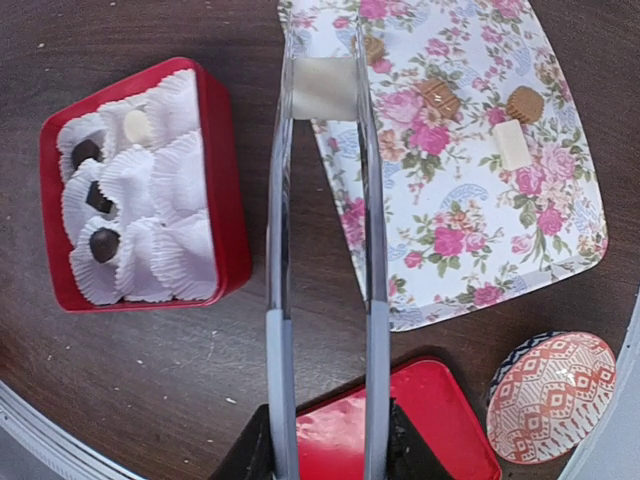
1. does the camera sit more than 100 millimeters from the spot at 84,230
Yes.
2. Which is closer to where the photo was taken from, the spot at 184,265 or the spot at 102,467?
The spot at 184,265.
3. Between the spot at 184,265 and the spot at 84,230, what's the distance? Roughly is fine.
116 millimeters.
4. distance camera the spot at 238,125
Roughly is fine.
265 millimeters.
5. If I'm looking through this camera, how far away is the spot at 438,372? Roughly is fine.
255 millimeters.
